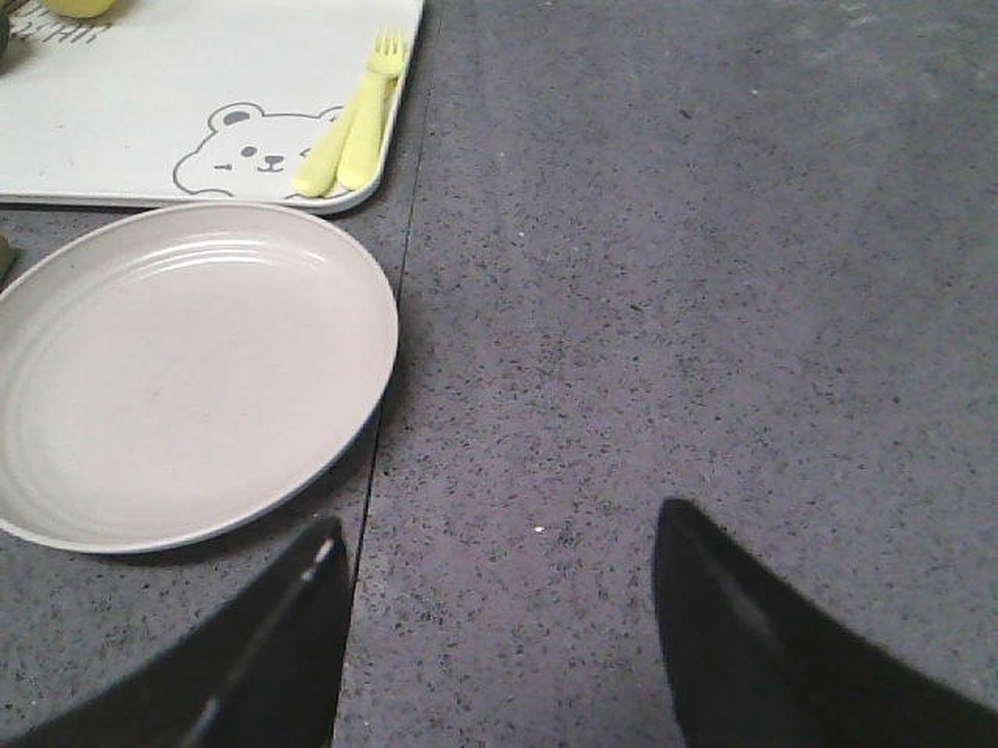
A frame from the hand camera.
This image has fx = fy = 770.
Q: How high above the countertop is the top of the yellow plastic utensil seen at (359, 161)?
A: 16 mm
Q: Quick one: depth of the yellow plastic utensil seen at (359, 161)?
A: 455 mm
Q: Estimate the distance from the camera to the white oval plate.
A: 371 mm
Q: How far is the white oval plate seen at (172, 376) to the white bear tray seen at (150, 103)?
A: 235 mm
